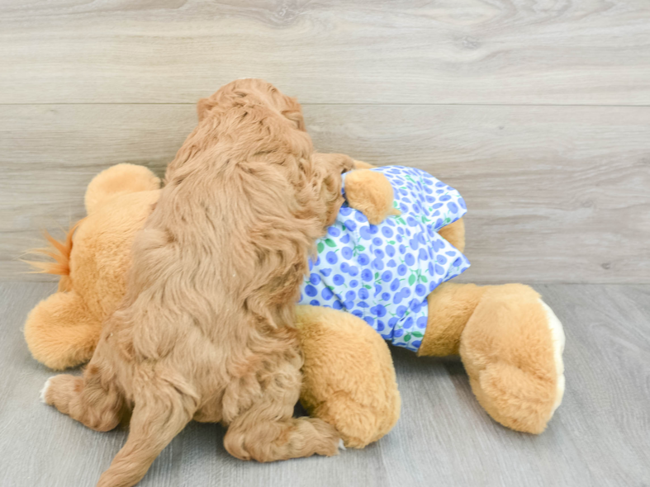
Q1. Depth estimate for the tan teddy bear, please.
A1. The tan teddy bear sits about 54.4cm away.

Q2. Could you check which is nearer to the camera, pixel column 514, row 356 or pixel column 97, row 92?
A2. Pixel column 514, row 356 is nearer the lens.

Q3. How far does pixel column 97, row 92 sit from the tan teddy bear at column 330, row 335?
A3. Close to 30.4cm.

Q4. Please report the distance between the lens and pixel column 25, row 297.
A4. Maybe 73.9cm.

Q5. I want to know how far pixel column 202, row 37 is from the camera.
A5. About 65.3cm.

